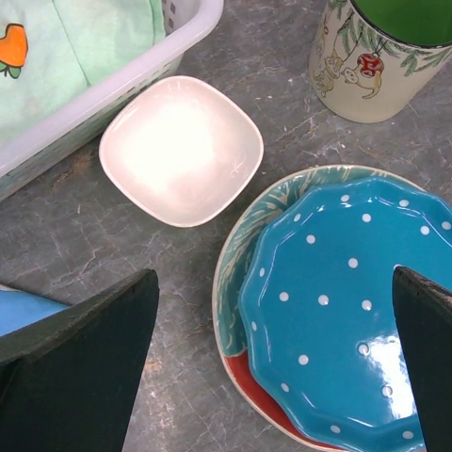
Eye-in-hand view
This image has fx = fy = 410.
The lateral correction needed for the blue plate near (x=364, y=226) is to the right.
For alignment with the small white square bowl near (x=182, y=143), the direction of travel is left.
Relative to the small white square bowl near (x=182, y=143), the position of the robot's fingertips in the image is lower.
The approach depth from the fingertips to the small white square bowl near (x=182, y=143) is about 169 millimetres.
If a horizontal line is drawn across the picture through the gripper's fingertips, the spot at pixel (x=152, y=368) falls below it.
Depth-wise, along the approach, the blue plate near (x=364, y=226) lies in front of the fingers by 122 millimetres.
